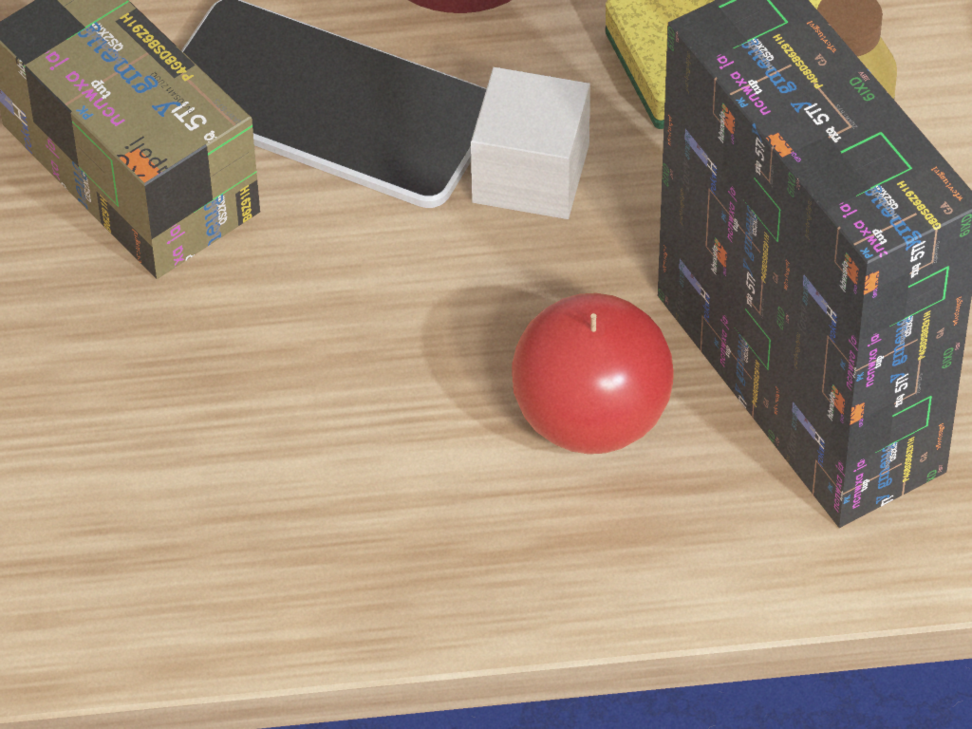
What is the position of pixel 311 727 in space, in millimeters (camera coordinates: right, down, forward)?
(-115, 241, 2684)

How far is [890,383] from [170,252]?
0.365 meters

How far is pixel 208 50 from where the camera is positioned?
1.994m

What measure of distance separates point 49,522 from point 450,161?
27.1cm

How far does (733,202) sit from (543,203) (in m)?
0.178

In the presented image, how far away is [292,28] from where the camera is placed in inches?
78.81

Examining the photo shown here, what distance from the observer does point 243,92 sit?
197.8cm

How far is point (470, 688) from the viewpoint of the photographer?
180.1 cm

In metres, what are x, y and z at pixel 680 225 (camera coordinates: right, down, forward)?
(0.088, -0.063, 1.845)

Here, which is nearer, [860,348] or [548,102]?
[860,348]

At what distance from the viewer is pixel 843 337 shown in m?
1.731

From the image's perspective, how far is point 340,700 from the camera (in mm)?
1797

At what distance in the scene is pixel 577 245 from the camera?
6.336 feet

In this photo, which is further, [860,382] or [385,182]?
[385,182]

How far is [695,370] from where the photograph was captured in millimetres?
1887

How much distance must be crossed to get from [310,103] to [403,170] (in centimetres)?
6.2

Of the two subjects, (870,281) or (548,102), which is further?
(548,102)
